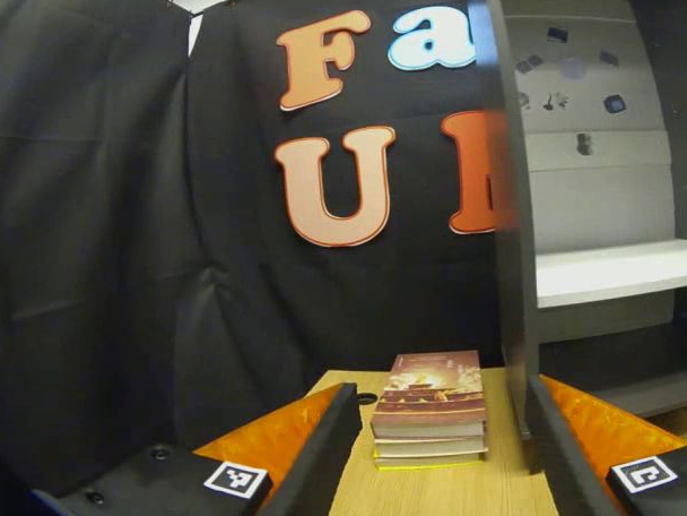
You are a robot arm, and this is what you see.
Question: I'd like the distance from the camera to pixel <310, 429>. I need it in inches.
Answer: 5 inches

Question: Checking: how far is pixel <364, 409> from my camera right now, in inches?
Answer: 28 inches

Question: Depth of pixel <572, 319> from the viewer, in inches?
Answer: 21 inches

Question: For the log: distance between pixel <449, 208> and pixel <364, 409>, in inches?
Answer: 21 inches

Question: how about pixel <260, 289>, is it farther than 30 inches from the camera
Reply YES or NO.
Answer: YES

